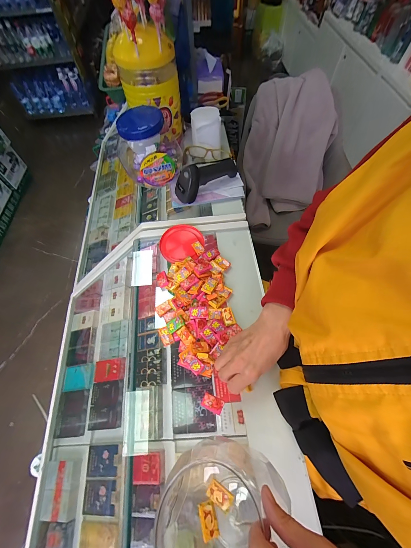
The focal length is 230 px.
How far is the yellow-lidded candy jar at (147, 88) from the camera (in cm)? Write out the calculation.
Edges: (149, 23), (164, 136)
True size ≈ 28.8 cm
Size in the image = √((164 − 149)² + (136 − 23)²) = 114 px
Distance from the camera = focal length × true size ÷ size in the image = 230 × 28.8 ÷ 114 = 58.1 cm
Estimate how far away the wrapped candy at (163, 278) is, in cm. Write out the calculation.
Edges: (162, 270), (162, 288)
True size ≈ 3.7 cm
Size in the image = 288 − 270 = 18 px
Distance from the camera = focal length × true size ÷ size in the image = 230 × 3.7 ÷ 18 = 47.3 cm
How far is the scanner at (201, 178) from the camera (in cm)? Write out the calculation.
Edges: (175, 194), (233, 159)
True size ≈ 17.6 cm
Size in the image = √((233 − 175)² + (194 − 159)²) = 68 px
Distance from the camera = focal length × true size ÷ size in the image = 230 × 17.6 ÷ 68 = 59.5 cm
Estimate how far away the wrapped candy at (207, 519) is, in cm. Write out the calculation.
Edges: (205, 501), (212, 541)
True size ≈ 5.4 cm
Size in the image = √((212 − 205)² + (541 − 501)²) = 41 px
Distance from the camera = focal length × true size ÷ size in the image = 230 × 5.4 ÷ 41 = 30.3 cm
